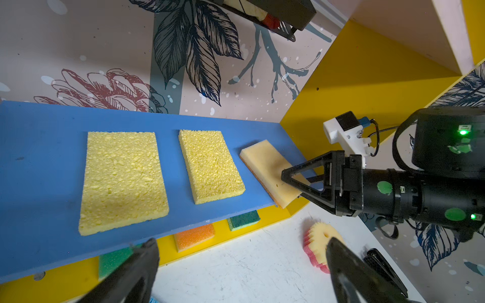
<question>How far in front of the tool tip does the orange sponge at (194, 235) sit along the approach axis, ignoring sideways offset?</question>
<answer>Approximately 148 mm.</answer>
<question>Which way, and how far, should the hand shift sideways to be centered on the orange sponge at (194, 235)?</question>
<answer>Left: 83 mm.</answer>
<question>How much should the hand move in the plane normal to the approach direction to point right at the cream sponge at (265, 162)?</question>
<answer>Right: 47 mm, down: 74 mm.</answer>
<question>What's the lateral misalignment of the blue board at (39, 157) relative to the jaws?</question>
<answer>Left: 221 mm.</answer>
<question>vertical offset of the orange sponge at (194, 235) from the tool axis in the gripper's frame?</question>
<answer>Down: 183 mm.</answer>
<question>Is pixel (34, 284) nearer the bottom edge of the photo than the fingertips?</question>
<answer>Yes.</answer>
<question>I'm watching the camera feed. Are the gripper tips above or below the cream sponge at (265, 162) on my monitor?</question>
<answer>Below.</answer>
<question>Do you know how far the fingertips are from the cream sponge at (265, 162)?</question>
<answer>Approximately 223 mm.</answer>
